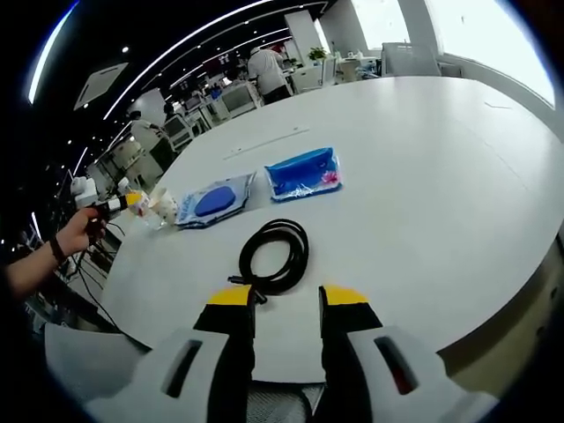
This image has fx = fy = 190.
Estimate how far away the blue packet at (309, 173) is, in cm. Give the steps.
Physical span ≈ 13.2 cm
Edges: (269, 182), (339, 167)
Apparent span = √((339 − 269)² + (182 − 167)²) = 72 px
Distance from the camera = focal length × physical span ÷ apparent span = 190 × 13.2 ÷ 72 = 34.8 cm
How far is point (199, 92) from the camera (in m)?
2.84
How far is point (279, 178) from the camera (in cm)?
34.7
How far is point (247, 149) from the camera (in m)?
0.57
